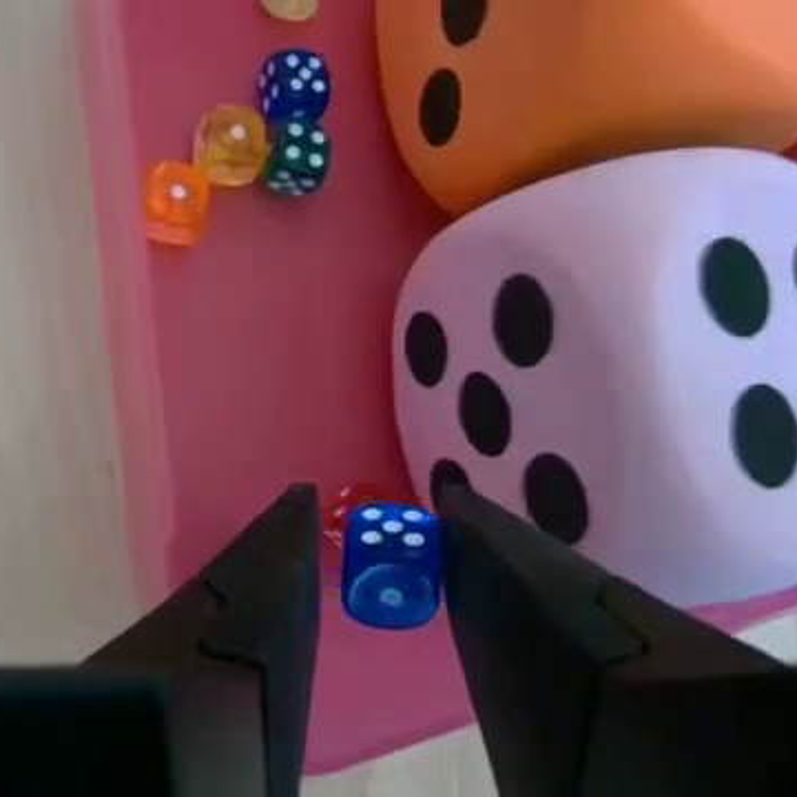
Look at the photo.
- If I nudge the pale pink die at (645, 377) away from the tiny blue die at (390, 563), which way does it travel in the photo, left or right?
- right
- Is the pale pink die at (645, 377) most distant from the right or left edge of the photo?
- left
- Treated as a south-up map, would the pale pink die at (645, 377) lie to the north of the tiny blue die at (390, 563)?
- no
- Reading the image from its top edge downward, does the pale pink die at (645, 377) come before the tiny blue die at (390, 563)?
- yes
